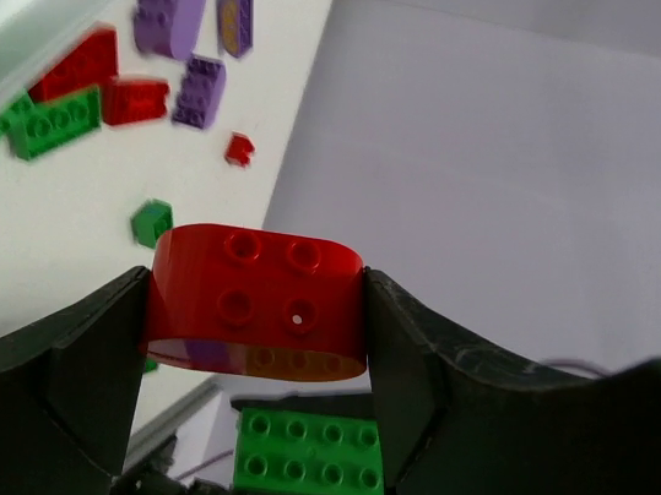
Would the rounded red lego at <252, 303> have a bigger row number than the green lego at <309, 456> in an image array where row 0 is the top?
no
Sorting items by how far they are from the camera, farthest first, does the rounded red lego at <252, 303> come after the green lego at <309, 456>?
yes
